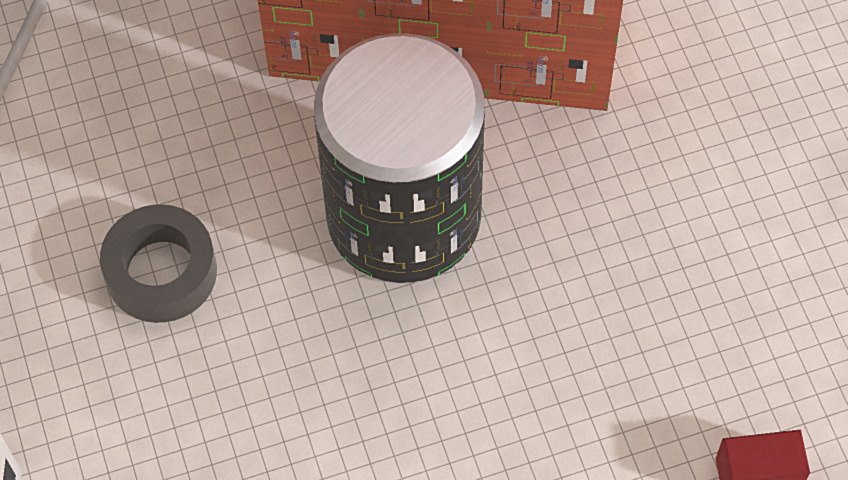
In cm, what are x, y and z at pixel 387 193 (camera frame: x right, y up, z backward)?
(-1.6, 2.0, -85.0)

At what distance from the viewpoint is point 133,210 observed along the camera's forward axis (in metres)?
0.933

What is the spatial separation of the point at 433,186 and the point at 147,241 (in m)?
0.166

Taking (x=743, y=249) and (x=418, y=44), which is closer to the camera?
(x=418, y=44)

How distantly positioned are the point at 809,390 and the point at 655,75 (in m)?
0.180

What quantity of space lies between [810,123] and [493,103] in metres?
0.156

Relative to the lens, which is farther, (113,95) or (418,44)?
(113,95)

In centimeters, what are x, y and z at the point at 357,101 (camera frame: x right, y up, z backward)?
(-2.9, 6.0, -85.2)

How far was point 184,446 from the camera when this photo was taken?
900 mm

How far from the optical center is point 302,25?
0.939m

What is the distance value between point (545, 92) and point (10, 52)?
0.877 ft

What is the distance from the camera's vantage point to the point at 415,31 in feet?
3.057

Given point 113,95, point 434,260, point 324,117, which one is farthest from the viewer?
point 113,95

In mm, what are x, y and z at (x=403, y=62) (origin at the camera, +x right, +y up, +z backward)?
(-9, 77, -861)

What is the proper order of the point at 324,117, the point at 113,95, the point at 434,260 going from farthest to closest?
the point at 113,95 > the point at 434,260 > the point at 324,117

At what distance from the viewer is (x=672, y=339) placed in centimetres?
92.1

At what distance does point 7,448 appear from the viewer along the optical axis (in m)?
0.865

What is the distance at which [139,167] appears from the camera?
0.965 m

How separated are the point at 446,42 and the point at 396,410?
176 mm

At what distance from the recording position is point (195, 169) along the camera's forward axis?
96.4 centimetres

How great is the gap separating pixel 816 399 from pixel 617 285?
0.348 ft

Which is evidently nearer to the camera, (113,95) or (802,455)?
(802,455)

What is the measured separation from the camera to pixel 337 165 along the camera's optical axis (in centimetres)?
85.0
